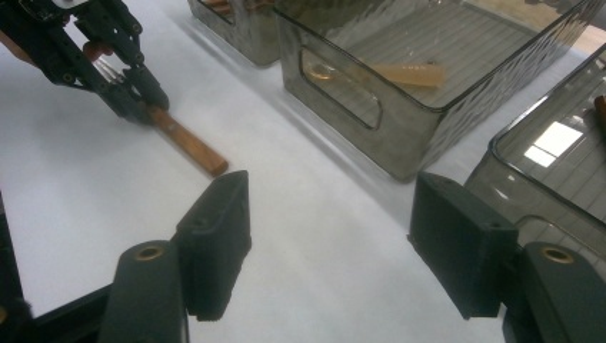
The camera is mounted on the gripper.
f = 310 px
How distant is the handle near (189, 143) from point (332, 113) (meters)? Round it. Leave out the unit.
0.12
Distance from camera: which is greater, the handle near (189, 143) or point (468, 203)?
handle near (189, 143)
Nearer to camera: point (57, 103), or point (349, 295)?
point (349, 295)
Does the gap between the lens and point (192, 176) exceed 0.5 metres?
No.
